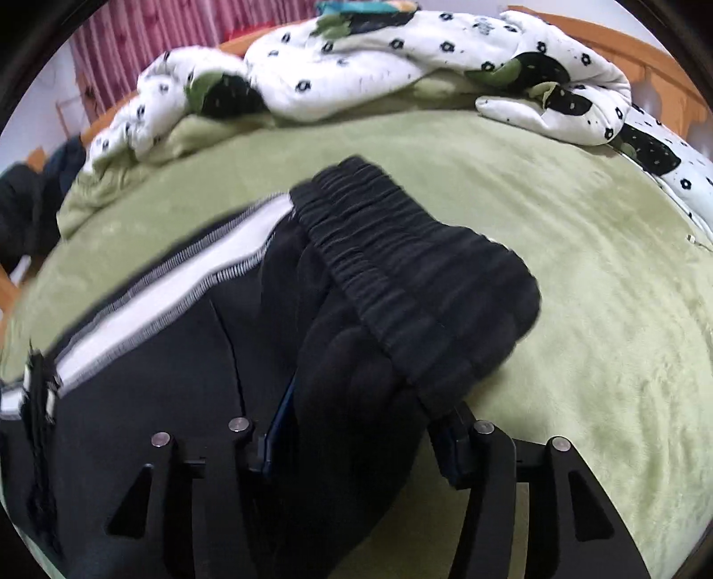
pixel x=202, y=321 range from camera (centimetres):
15
distance camera to pixel x=439, y=366 (centimetres):
8
nearest pick (pixel x=507, y=432, pixel x=213, y=400):
pixel x=507, y=432
pixel x=322, y=188 depth (from camera) (centimetres):
13
